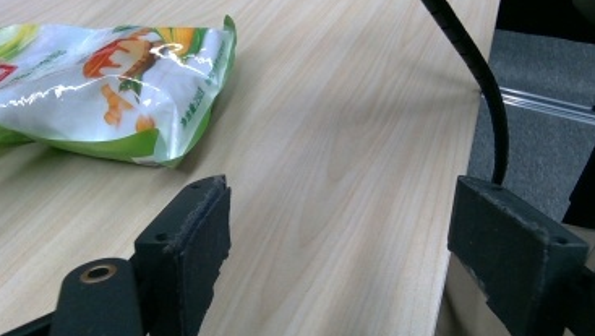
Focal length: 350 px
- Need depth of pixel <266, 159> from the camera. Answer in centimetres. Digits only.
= 21.5
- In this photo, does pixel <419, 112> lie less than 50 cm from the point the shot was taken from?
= Yes.
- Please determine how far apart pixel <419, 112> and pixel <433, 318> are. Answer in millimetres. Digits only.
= 137
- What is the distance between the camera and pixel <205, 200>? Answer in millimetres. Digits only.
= 89
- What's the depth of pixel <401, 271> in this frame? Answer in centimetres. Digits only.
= 16.5
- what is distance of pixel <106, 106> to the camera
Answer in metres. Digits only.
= 0.188
